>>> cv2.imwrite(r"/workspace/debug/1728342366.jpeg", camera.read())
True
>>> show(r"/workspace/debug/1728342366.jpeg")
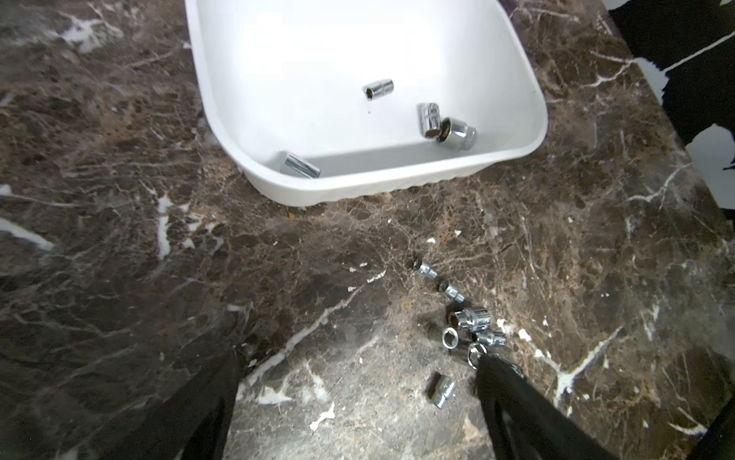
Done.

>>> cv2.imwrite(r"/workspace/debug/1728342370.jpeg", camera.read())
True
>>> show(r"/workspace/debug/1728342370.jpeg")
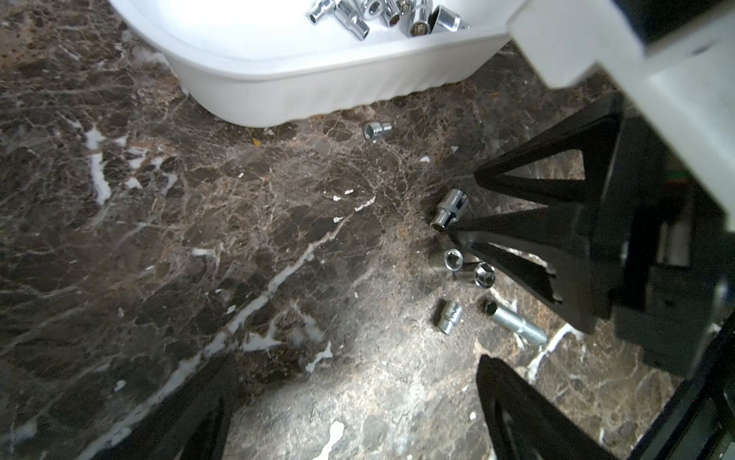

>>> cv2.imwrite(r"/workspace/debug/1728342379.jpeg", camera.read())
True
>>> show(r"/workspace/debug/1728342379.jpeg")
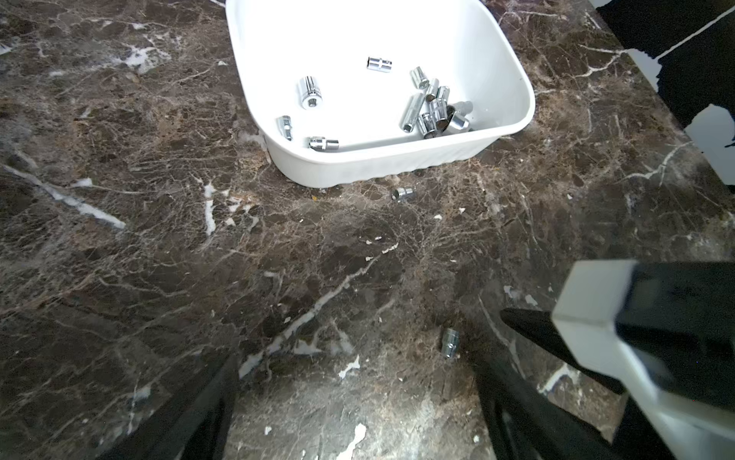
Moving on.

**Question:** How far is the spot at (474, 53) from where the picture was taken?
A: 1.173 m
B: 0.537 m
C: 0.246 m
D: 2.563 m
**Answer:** C

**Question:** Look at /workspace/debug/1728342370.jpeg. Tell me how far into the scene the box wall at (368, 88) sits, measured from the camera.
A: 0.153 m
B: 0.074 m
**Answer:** A

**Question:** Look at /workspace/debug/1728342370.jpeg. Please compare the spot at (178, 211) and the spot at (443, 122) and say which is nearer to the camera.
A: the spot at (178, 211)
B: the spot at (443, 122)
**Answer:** A

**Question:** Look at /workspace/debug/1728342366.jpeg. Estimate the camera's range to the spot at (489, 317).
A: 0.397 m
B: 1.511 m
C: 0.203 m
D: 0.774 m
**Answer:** C

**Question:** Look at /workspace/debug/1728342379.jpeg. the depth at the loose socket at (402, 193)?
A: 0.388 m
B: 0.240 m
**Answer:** B

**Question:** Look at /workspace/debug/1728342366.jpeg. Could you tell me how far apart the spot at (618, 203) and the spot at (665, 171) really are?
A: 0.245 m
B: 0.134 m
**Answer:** B

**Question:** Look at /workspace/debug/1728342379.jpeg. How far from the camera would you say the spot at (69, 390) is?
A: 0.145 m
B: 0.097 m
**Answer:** A

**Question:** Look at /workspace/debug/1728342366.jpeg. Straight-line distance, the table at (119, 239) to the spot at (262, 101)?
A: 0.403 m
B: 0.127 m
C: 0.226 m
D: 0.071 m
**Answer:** B

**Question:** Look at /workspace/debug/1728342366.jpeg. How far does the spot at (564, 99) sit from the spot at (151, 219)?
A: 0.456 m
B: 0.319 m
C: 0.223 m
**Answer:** A

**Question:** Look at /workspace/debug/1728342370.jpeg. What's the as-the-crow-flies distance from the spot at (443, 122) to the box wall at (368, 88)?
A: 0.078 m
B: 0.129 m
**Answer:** A

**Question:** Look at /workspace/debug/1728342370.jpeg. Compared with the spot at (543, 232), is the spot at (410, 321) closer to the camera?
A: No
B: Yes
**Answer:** A

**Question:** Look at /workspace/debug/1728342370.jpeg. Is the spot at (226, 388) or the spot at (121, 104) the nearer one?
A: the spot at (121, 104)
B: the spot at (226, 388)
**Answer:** B

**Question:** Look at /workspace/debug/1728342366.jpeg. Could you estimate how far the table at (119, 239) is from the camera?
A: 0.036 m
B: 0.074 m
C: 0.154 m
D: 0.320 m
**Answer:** C

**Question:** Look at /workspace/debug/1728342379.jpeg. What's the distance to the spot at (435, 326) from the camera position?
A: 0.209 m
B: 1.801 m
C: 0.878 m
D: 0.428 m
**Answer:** A

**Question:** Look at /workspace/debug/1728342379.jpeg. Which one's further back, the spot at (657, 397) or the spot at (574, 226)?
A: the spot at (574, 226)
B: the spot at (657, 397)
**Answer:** A

